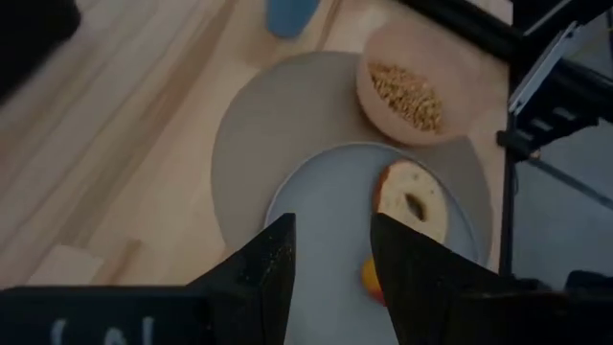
If the bowl at pixel <412, 43> were pushed to the right in the image, would it end up nearer the photo's centre?
1: yes 2: no
2: no
If the tan bagel slid sideways at a constant speed, which way, right or left, would get it out of the photo later?
1: right 2: left
2: left
Which side of the image centre has room free of the bowl at pixel <412, 43>, right or left?
1: right 2: left
2: left
If the tan bagel must leave the photo by the nearest side, which way does it travel, left or right?
1: left 2: right
2: right
